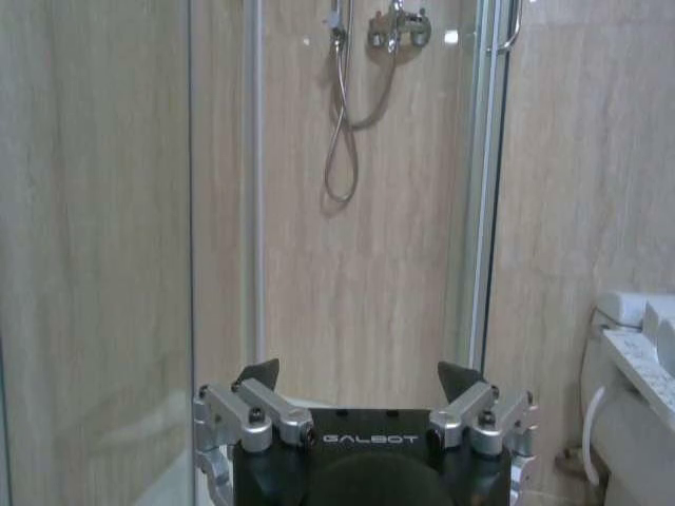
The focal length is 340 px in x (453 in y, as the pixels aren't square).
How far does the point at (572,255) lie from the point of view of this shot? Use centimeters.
approx. 104.9 cm
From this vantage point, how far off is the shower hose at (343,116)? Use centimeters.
approx. 115.2 cm
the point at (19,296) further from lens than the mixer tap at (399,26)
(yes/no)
no
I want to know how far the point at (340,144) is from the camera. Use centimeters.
approx. 116.0 cm
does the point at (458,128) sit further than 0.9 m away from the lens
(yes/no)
yes
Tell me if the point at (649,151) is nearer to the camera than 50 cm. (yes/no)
no
